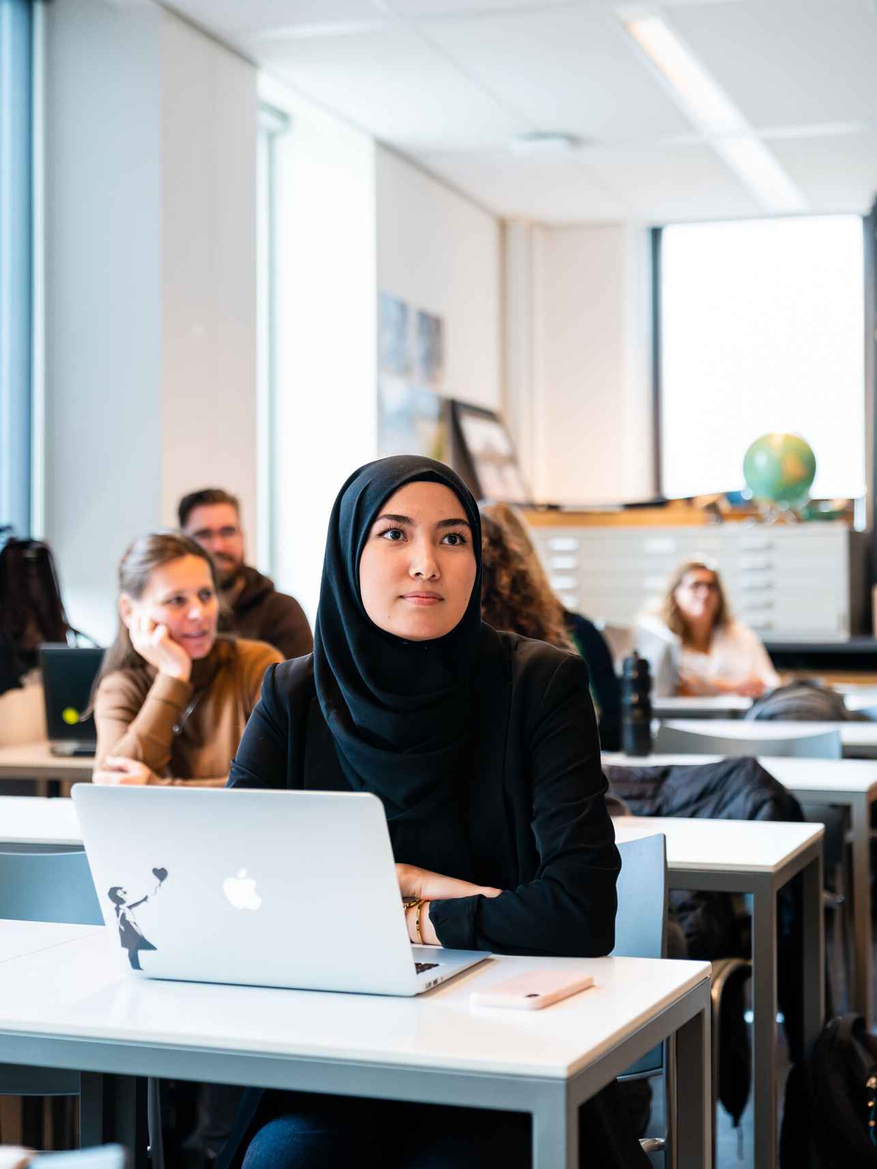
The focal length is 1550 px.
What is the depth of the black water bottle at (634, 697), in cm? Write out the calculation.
Edges: (635, 651), (636, 756)
Actual span across the line of sight: about 25.5 cm
Span in pixels = sqrt((636 - 635)^2 + (756 - 651)^2) = 105 px
Distance from the camera = focal length * actual span / span in pixels = 1550 * 25.5 / 105 = 376.4 cm
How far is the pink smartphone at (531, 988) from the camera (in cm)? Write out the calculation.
Edges: (471, 1003), (594, 981)
Actual span across the line of sight: about 12.3 cm
Span in pixels = sqrt((594 - 471)^2 + (1003 - 981)^2) = 125 px
Distance from the camera = focal length * actual span / span in pixels = 1550 * 12.3 / 125 = 152.5 cm
